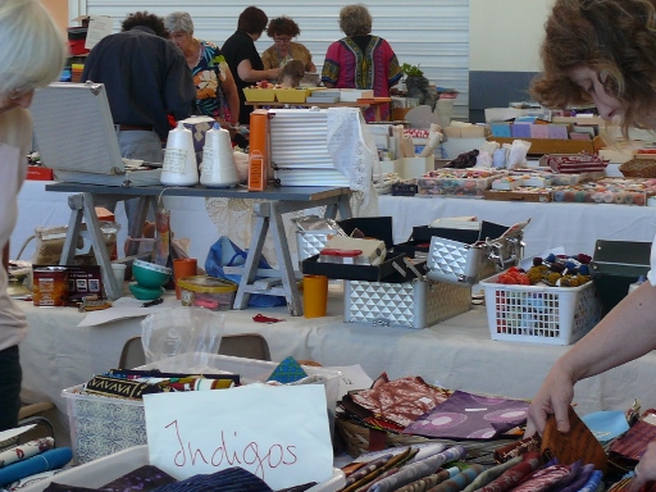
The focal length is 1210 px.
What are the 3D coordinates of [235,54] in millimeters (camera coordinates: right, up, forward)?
(-629, 1299, 8224)

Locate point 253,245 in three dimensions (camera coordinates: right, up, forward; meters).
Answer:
(-0.20, 0.00, 3.28)

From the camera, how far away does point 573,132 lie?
6.86 metres

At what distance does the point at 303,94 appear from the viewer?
22.1 feet

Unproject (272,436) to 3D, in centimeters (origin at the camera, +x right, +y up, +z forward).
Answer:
(-6, -22, 142)

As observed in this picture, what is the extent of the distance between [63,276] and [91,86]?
533mm

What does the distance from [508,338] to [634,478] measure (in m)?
1.41

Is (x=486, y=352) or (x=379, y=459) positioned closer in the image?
(x=379, y=459)

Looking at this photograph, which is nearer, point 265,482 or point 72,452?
point 265,482

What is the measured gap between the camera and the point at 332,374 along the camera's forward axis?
1.95 metres

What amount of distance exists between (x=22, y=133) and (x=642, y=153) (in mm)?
4489

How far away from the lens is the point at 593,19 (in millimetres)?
1449

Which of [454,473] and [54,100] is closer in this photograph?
[454,473]

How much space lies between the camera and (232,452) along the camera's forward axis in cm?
142

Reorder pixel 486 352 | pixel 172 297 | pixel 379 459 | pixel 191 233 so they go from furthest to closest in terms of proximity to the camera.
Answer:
pixel 191 233 > pixel 172 297 > pixel 486 352 > pixel 379 459

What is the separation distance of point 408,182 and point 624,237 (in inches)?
40.4

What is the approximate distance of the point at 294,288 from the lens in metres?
3.22

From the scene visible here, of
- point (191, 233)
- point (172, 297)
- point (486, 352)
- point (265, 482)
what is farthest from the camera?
point (191, 233)

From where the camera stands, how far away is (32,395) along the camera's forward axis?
3.35 metres

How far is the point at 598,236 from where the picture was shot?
5.01 metres

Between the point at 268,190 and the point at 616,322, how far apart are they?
5.47 ft

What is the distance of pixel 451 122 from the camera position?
28.1 ft

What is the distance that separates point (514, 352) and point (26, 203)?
373cm
